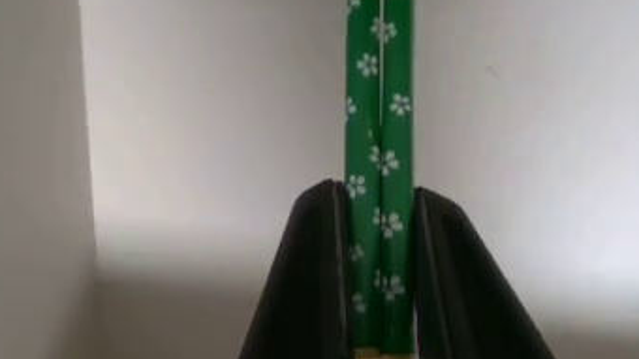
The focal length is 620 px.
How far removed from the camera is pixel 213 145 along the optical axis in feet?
0.78

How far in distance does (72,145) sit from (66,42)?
0.118ft

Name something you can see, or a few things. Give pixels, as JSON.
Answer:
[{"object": "green-patterned chopsticks", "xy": [380, 74]}]

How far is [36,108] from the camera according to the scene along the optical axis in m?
0.20

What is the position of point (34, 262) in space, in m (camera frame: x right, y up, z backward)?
(-0.096, -0.028, -0.209)

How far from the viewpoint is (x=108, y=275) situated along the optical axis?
256 millimetres

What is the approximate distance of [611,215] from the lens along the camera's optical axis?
23.3 cm

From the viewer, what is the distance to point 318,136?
0.757ft

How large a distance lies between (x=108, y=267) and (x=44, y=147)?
0.220ft

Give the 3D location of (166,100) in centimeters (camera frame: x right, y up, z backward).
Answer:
(-5.6, 2.9, -23.1)

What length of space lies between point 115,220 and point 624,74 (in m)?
0.20

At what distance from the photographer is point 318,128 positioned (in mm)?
230

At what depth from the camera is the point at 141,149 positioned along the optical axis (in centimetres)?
23.8

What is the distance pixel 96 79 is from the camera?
22.8 cm

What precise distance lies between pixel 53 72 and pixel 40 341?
0.09m
